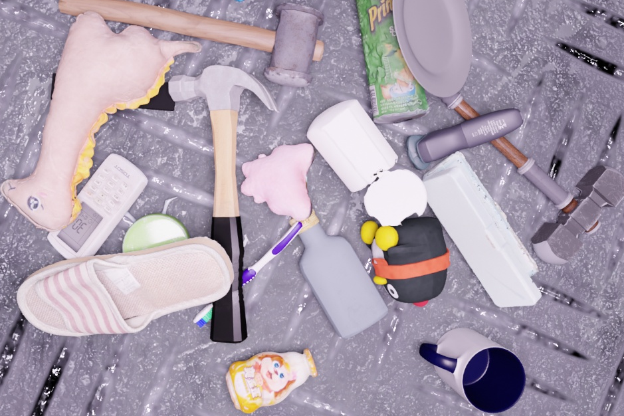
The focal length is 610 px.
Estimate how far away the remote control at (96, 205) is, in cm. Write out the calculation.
Opposite edges: (132, 163), (63, 256)
True size across the line of sight ≈ 14.1 cm
Size in pixels = √((132 − 63)² + (256 − 163)²) = 116 px
Depth = focal length × true size ÷ size in pixels = 610 × 14.1 ÷ 116 = 74.1 cm
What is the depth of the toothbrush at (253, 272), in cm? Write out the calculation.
Opposite edges: (196, 324), (302, 221)
True size across the line of sight ≈ 18.3 cm
Size in pixels = √((302 − 196)² + (324 − 221)²) = 148 px
Depth = focal length × true size ÷ size in pixels = 610 × 18.3 ÷ 148 = 75.4 cm
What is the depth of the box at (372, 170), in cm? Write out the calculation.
Opposite edges: (330, 106), (418, 216)
True size across the line of sight ≈ 17.1 cm
Size in pixels = √((418 − 330)² + (216 − 106)²) = 141 px
Depth = focal length × true size ÷ size in pixels = 610 × 17.1 ÷ 141 = 74.0 cm
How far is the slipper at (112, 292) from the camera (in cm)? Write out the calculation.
Opposite edges: (19, 309), (233, 272)
True size across the line of sight ≈ 25.0 cm
Size in pixels = √((233 − 19)² + (309 − 272)²) = 217 px
Depth = focal length × true size ÷ size in pixels = 610 × 25.0 ÷ 217 = 70.3 cm
